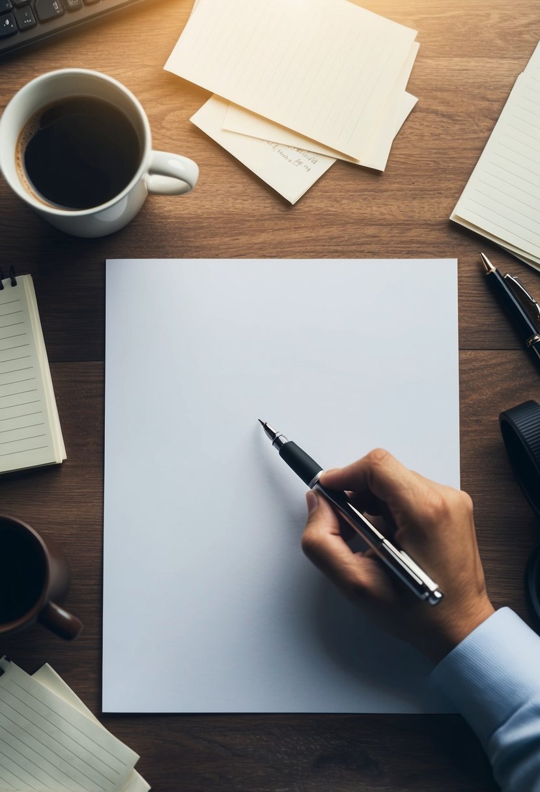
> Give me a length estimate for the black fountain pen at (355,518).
143 mm
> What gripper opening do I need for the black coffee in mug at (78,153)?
70 mm
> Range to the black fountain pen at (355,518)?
518 mm
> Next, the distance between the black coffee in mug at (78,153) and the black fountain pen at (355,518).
259 mm
